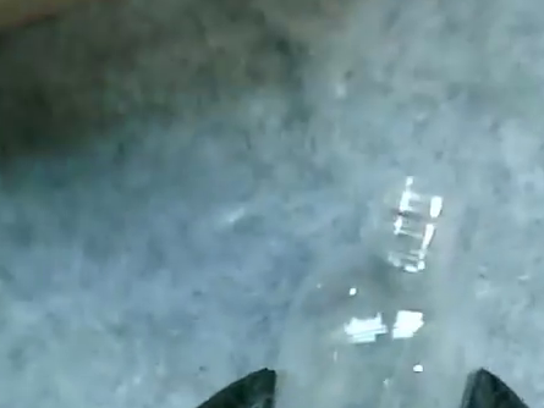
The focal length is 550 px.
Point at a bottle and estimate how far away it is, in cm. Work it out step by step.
Location: (371, 368)
Edges: (278, 372), (463, 383)
Apparent size = √((463 - 278)² + (383 - 372)²) = 185 px
Physical size ≈ 4.5 cm
Distance from the camera = focal length · physical size / apparent size = 550 · 4.5 / 185 = 13.4 cm
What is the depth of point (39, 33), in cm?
11.0
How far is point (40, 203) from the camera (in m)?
0.12
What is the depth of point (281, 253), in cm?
12.5
